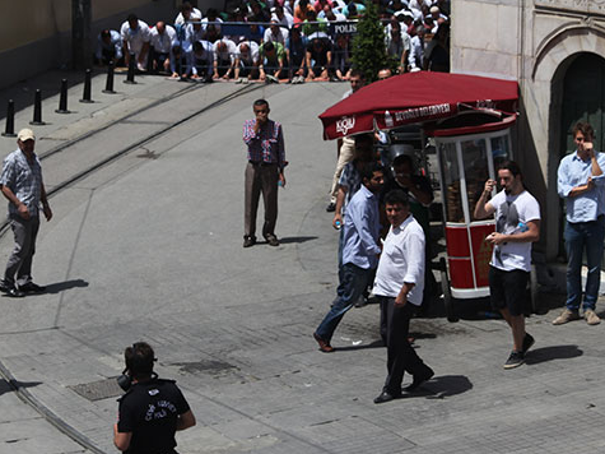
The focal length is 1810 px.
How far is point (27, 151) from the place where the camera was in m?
16.7

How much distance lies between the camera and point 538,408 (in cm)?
1396

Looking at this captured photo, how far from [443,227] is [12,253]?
4399 millimetres

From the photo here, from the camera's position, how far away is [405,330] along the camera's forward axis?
13.9 metres

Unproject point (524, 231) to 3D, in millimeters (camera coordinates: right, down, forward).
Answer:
(1826, 36, 14946)

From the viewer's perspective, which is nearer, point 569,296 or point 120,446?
point 120,446

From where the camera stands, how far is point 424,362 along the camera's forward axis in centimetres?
1509

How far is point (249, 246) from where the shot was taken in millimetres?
19209

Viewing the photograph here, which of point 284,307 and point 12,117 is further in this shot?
point 12,117

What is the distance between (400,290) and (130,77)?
16567 mm

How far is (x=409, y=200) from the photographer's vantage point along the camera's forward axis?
557 inches

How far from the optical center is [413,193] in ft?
55.0

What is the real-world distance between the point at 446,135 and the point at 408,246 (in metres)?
2.99

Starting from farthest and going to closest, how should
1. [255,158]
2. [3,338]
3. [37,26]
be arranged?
[37,26]
[255,158]
[3,338]

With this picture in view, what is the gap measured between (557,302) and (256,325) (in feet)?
9.94

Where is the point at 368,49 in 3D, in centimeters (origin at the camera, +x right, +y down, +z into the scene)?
(97, -260, 2644)

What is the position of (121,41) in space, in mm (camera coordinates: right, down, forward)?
(-3074, -3150, 30627)

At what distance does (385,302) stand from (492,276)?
3.80 feet

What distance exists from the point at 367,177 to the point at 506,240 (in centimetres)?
211

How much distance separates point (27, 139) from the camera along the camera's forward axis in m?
16.6

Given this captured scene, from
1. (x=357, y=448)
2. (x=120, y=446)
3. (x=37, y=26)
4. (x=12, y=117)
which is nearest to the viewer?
(x=120, y=446)

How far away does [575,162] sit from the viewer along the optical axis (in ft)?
53.5

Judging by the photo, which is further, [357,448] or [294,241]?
[294,241]
